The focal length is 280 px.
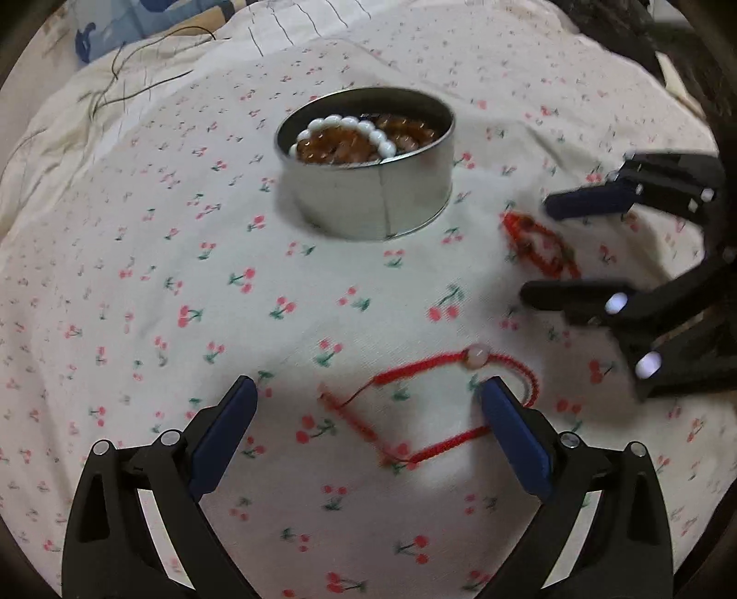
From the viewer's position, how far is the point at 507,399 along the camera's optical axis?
9.0 centimetres

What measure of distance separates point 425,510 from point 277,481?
65 millimetres

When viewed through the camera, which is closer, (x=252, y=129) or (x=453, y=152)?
(x=453, y=152)

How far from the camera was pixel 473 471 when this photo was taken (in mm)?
95

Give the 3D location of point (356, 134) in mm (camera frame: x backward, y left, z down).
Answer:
(-131, 5, -87)

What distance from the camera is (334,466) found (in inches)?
4.10

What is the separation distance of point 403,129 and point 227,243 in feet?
0.410

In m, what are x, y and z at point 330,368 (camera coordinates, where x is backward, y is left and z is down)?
(-0.117, 0.015, 0.029)

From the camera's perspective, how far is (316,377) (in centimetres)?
11.6

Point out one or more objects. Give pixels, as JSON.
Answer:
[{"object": "red cord bracelet", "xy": [433, 406]}]

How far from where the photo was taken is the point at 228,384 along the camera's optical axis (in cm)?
11.7

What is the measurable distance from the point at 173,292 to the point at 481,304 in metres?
0.165

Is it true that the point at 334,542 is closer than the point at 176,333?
Yes

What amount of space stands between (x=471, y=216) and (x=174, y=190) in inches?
8.47

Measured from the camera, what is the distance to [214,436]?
7.3 cm

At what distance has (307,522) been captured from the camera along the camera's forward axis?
94mm

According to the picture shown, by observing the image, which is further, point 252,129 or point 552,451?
point 252,129

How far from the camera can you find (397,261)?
13.5 centimetres
